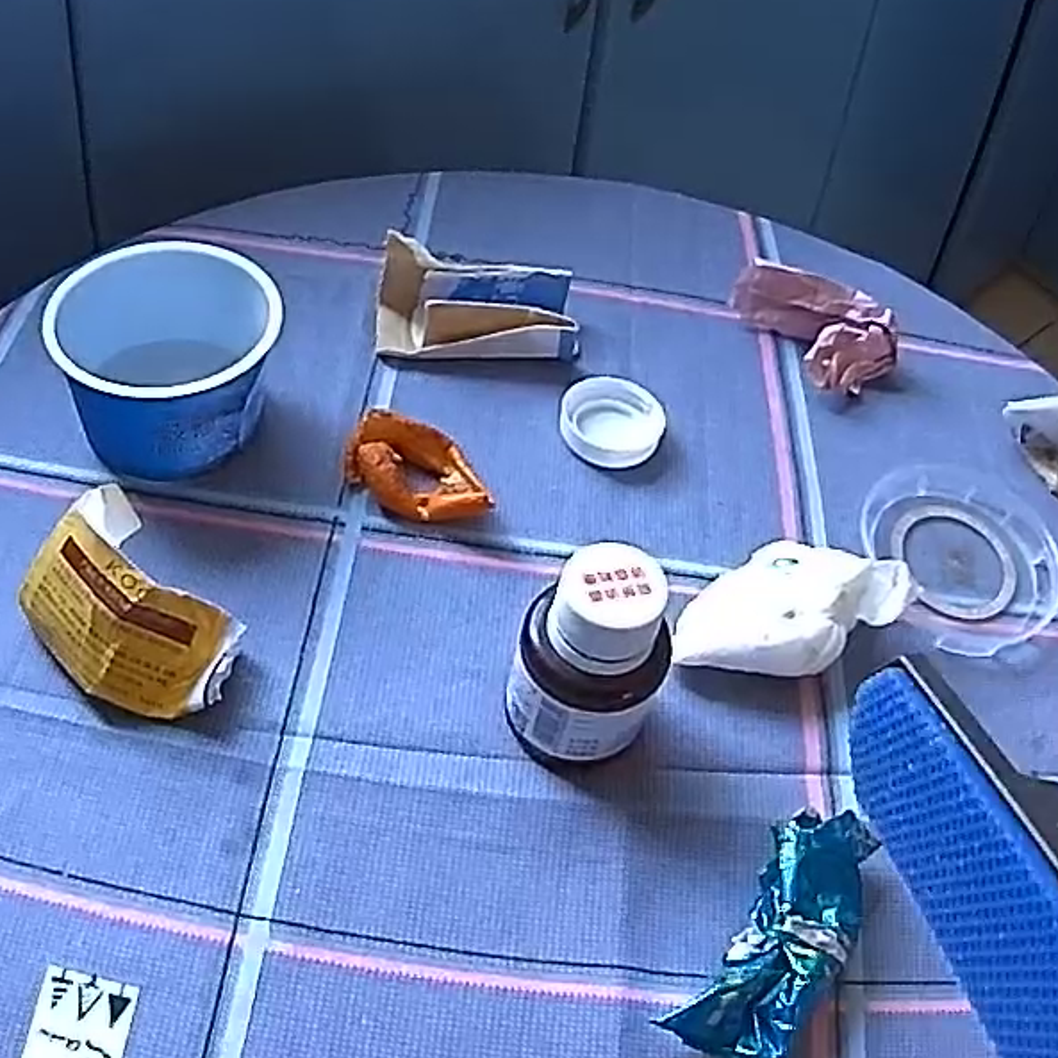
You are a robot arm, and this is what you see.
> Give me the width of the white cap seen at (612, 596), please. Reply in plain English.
Approximately 2.9 centimetres.
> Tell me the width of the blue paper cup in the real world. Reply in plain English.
Approximately 8.2 centimetres.
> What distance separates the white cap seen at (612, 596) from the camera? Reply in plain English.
28.4 centimetres or so.
